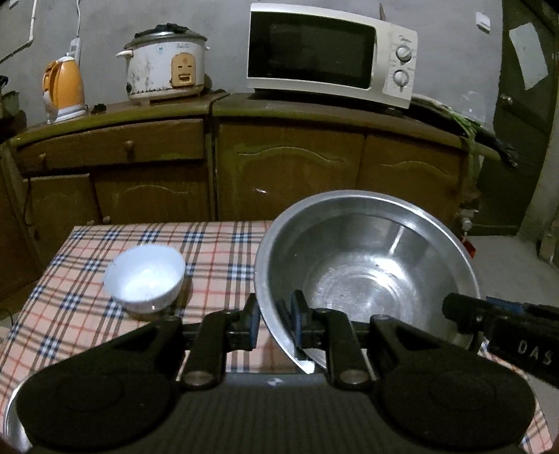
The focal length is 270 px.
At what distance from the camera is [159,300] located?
0.31m

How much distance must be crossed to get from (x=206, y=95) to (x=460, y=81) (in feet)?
3.78

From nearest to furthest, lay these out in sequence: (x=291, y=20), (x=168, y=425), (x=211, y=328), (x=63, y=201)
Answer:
(x=168, y=425)
(x=211, y=328)
(x=291, y=20)
(x=63, y=201)

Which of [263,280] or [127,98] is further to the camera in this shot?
[127,98]

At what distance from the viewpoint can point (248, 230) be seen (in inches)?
21.75

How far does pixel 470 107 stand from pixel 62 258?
1465mm

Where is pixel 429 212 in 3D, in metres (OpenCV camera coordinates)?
(0.466, -0.050, 0.727)

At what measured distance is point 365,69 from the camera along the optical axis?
22.75 inches

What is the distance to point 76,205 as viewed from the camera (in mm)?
651

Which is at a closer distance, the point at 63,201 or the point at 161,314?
the point at 161,314

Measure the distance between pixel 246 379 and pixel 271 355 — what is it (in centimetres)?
29.1

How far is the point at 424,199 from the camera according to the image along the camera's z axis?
2.303 ft

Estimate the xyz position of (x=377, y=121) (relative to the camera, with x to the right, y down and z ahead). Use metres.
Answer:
(0.241, -0.261, 0.585)

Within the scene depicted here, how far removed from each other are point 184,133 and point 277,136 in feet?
0.72

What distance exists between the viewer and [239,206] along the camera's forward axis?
69.8 cm

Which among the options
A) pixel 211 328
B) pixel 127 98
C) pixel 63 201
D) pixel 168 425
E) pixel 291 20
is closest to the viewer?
pixel 168 425

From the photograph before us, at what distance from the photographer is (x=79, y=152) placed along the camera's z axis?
22.10 inches

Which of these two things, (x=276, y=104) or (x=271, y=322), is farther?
(x=276, y=104)

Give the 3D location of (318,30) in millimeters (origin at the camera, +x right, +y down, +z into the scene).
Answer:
(99, -496, 526)

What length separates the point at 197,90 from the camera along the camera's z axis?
737 millimetres

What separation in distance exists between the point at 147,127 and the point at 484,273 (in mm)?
1671

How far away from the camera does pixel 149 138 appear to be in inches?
22.17

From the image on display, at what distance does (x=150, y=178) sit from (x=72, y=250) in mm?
289
